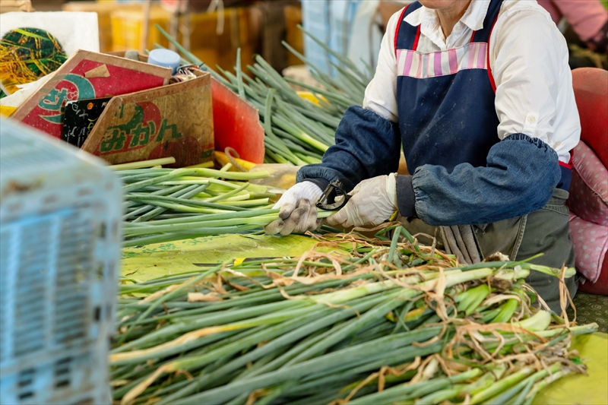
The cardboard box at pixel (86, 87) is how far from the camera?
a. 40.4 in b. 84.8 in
b. 84.8 in
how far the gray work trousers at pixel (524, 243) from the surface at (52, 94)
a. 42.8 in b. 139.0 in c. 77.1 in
a. 42.8 in
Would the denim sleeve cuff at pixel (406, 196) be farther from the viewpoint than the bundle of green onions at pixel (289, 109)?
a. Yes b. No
b. No
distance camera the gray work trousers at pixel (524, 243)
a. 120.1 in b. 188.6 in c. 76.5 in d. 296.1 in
c. 76.5 in
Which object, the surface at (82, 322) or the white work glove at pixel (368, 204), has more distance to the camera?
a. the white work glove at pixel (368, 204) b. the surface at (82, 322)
a. the white work glove at pixel (368, 204)
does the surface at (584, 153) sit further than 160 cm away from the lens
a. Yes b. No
a. Yes
